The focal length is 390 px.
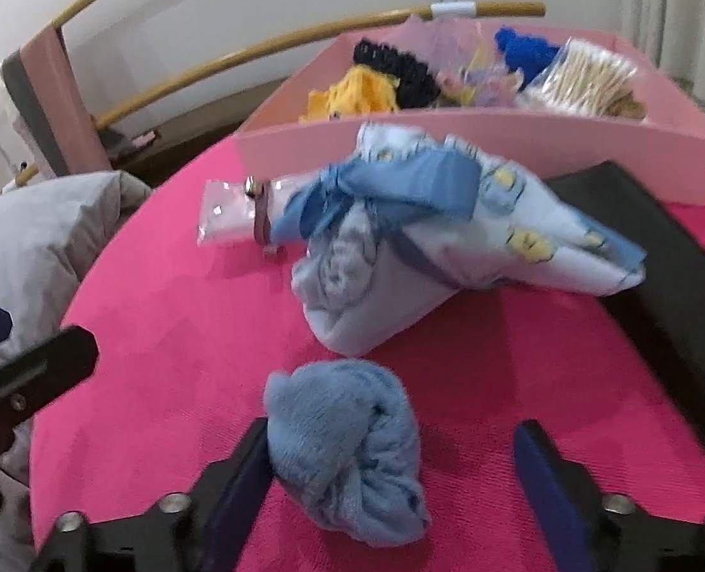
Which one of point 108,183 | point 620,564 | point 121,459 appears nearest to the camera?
point 620,564

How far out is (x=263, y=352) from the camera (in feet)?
0.530

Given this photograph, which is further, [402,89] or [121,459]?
[402,89]

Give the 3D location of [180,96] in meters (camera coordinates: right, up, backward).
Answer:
(-0.716, 0.784, -1.362)

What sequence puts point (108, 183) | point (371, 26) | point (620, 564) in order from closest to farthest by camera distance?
point (620, 564) < point (108, 183) < point (371, 26)

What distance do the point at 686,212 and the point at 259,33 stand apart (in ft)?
4.889

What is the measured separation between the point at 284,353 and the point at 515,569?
11.8 centimetres

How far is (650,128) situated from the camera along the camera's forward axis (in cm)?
14.0

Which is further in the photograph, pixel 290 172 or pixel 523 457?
pixel 290 172

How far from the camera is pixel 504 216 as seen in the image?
11.1 cm

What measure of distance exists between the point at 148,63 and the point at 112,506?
167.4cm

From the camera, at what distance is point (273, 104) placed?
0.865ft

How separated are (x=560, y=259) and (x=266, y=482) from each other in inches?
4.11

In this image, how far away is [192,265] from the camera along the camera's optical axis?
0.218 m

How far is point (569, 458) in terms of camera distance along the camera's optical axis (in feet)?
0.335

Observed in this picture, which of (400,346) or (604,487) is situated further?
(400,346)

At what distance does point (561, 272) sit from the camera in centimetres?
10.1

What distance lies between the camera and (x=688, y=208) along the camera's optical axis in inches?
6.26

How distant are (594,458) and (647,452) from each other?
0.021 m

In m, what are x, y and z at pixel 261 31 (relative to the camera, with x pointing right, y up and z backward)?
(-0.358, 0.948, -1.207)

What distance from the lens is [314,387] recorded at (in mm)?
101

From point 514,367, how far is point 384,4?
1449mm

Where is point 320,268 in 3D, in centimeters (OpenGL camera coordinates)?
(-1.0, 0.6, -12.3)
